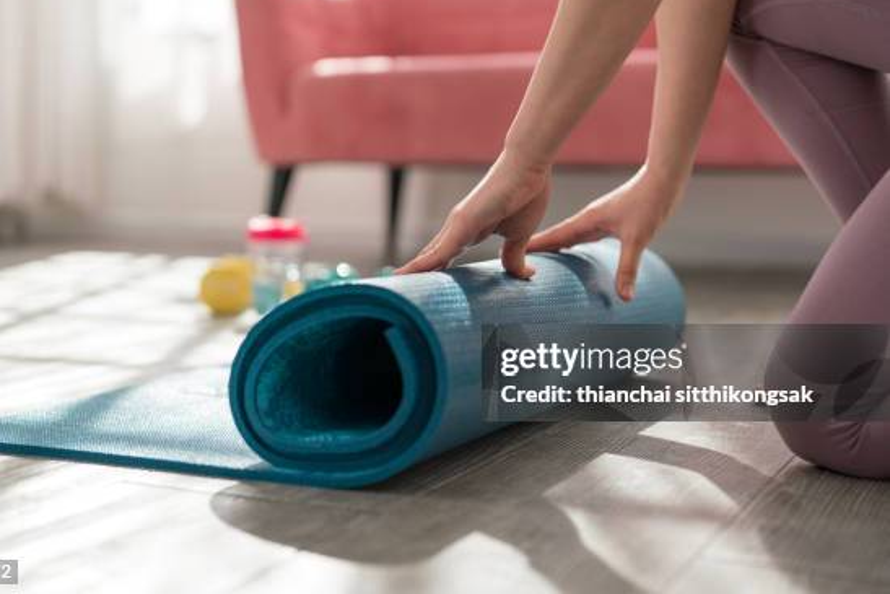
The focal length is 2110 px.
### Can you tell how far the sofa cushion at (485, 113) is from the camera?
4.13 m.

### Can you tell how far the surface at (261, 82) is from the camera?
4.34 m.

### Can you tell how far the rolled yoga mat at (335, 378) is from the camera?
2.41 m.

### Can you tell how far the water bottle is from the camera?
3.63 m.

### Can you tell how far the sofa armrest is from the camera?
4.33 m.

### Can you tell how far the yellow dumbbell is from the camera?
3.49 m.

